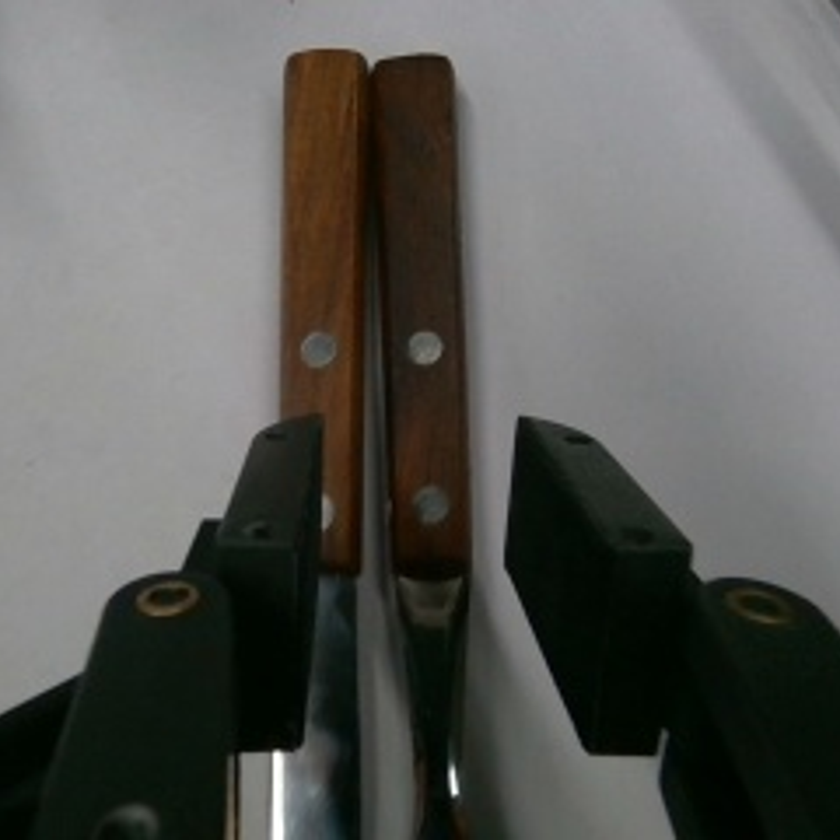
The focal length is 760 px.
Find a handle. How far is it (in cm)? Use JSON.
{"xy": [323, 138], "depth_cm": 14.3}
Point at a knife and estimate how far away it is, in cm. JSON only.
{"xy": [421, 330], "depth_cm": 13.0}
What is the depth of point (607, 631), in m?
0.070
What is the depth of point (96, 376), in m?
0.144
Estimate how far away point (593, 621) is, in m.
0.073
